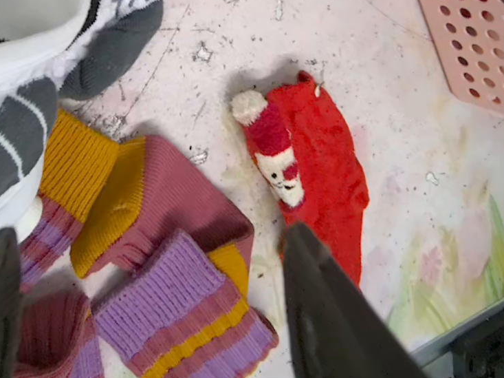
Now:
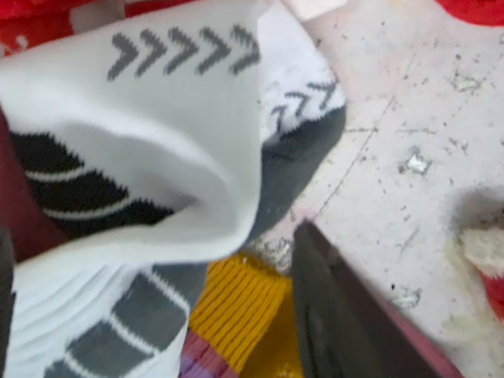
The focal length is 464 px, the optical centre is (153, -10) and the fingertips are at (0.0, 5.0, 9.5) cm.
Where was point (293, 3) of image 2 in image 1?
out of view
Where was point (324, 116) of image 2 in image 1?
[148, 5]
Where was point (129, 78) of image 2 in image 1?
out of view
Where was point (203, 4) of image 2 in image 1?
out of view
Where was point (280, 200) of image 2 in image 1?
[116, 61]
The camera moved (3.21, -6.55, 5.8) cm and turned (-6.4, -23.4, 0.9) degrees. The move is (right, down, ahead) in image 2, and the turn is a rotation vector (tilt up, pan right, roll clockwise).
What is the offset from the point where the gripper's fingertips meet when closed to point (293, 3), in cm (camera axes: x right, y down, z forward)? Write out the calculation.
In image 1: out of view, so can't triangulate
Depth ≈ 16.0 cm
Right of the camera = (x - centre x) · depth / focal length = (293 - 153) · 16.0 / 464 = 4.8 cm
Down from the camera = (y - centre y) · depth / focal length = (3 - (-10)) · 16.0 / 464 = 0.4 cm
Offset = (right, down, depth) - fingertips = (4.8, 0.4, 16.0) - (0.0, 5.0, 9.5) = (4.8, -4.6, 6.5) cm
If I closed now, would that point be between the fingertips? no
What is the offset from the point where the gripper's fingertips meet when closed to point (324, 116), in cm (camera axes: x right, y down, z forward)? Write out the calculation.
In image 1: (148, 5)
Lens distortion: small
With the camera's turn undone = (148, 5) rotated by (6.4, 23.4, -0.9) degrees = (348, -50)
Shift in y = -50 - 116 = -166 px
Pixels from centre = -50 - (-10) = -40 px
Depth = (focal length · move down - pixels from centre · move ahead) / shift = (464 · (-6.55) - (-40) · 5.8) / (-166) = (-3039.2 - (-232)) / (-166) = -2807.2 / (-166) = 16.9 cm
Right of the camera ≈ 6.3 cm
Down from the camera ≈ 4.3 cm
Offset = (right, down, depth) - fingertips = (6.3, 4.3, 16.9) - (0.0, 5.0, 9.5) = (6.3, -0.7, 7.4) cm
If I closed now, would that point be between the fingertips? no
